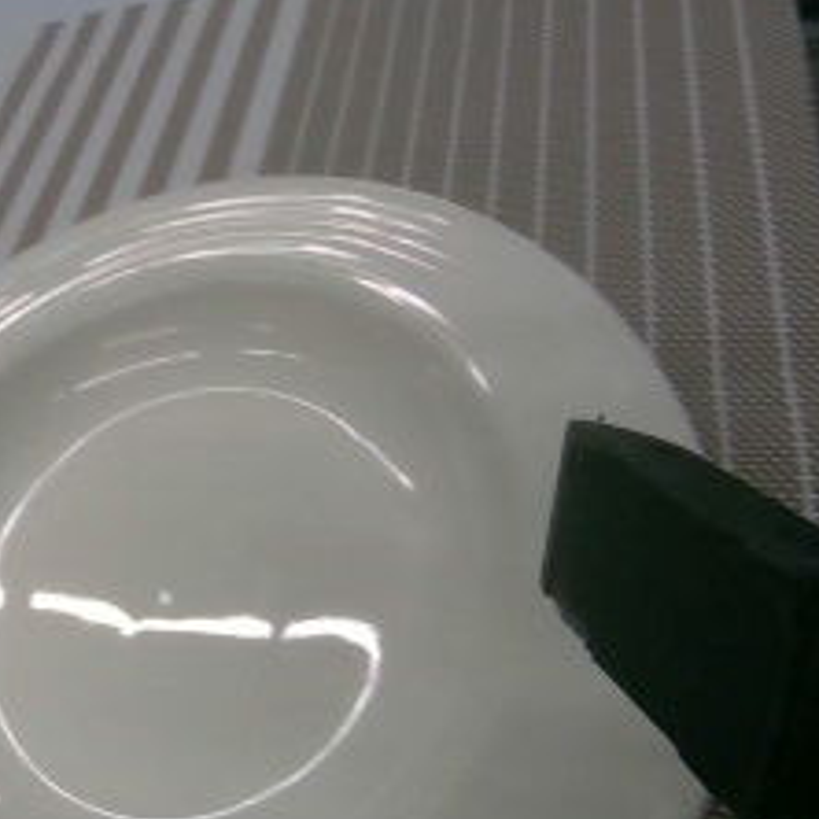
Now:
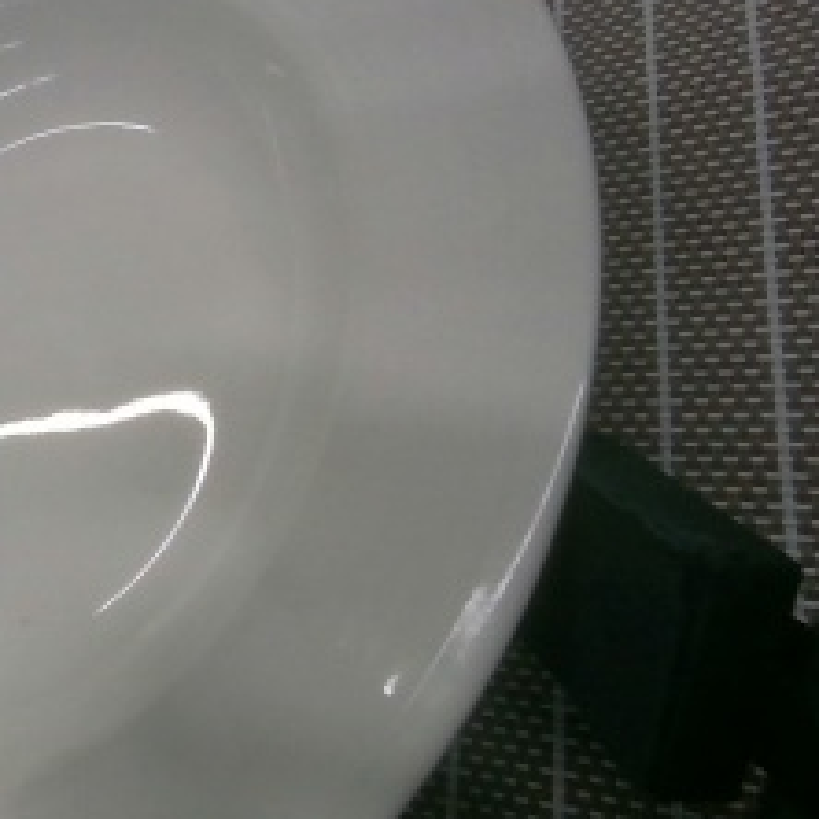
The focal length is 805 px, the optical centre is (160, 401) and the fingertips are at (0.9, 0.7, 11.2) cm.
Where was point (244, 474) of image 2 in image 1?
[409, 703]
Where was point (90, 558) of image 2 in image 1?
[252, 756]
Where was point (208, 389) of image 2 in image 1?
[371, 618]
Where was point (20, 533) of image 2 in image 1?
[179, 723]
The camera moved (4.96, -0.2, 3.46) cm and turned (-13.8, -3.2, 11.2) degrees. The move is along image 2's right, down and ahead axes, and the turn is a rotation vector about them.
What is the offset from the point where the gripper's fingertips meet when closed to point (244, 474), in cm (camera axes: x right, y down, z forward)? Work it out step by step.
Match in image 1: (409, 703)
Lens distortion: small
With the camera's turn undone = (409, 703) rotated by (13.8, 3.2, -11.2) degrees = (479, 446)
Parallax in x = 479 - 244 = 235 px
Pixels from centre = 479 - 160 = 319 px
Depth = (focal length · move right - pixels from centre · move ahead) / parallax = (805 · 4.96 - 319 · 3.46) / 235 = (3992.8 - 1103.74) / 235 = 2889.06 / 235 = 12.3 cm
Right of the camera = (x - centre x) · depth / focal length = (244 - 160) · 12.3 / 805 = 1.3 cm
Down from the camera = (y - centre y) · depth / focal length = (474 - 401) · 12.3 / 805 = 1.1 cm
Offset = (right, down, depth) - fingertips = (1.3, 1.1, 12.3) - (0.9, 0.7, 11.2) = (0.4, 0.4, 1.1) cm
Between the fingers? maybe
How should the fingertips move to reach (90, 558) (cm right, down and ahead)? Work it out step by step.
Match in image 1: (252, 756)
Lens distortion: small
With the camera's turn undone = (252, 756) rotated by (13.8, 3.2, -11.2) degrees = (335, 519)
Parallax in x = 335 - 90 = 245 px
Pixels from centre = 335 - 160 = 175 px
Depth = (focal length · move right - pixels from centre · move ahead) / parallax = (805 · 4.96 - 175 · 3.46) / 245 = (3992.8 - 605.5) / 245 = 3387.3 / 245 = 13.8 cm
Right of the camera = (x - centre x) · depth / focal length = (90 - 160) · 13.8 / 805 = -1.2 cm
Down from the camera = (y - centre y) · depth / focal length = (558 - 401) · 13.8 / 805 = 2.7 cm
Offset = (right, down, depth) - fingertips = (-1.2, 2.7, 13.8) - (0.9, 0.7, 11.2) = (-2.1, 2.0, 2.6) cm
Between the fingers? no
